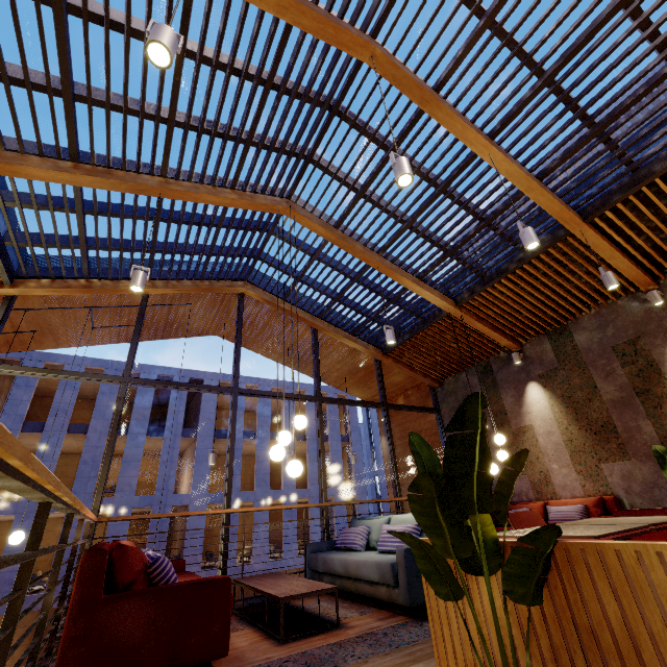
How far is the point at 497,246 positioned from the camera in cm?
675

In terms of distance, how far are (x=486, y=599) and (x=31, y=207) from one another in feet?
22.1

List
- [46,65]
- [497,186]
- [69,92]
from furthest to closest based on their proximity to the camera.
[497,186]
[69,92]
[46,65]

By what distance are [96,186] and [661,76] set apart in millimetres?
7197

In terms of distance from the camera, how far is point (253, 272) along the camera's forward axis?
8672mm

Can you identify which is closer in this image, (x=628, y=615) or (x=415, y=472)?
(x=628, y=615)

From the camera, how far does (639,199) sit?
17.0ft

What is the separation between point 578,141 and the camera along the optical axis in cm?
466

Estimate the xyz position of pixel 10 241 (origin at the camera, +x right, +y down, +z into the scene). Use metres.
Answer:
(-5.02, -1.44, 5.20)

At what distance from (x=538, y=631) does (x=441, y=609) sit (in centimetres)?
51

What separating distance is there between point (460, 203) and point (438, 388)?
588cm

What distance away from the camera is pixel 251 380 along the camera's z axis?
25547 millimetres

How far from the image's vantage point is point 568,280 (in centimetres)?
659

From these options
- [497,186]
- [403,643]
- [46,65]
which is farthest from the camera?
[497,186]

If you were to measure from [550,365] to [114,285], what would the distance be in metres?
9.29

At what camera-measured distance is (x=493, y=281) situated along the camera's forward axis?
666cm

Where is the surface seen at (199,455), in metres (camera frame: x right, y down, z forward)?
(-8.64, 7.90, 21.52)

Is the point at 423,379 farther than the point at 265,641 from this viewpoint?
Yes

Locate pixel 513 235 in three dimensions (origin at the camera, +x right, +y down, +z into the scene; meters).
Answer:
(3.34, -1.83, 6.19)

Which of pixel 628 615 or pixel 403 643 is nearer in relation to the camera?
pixel 628 615

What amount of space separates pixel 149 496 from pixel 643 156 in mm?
24020

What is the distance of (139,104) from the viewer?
4.16m

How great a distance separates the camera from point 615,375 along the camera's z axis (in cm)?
632
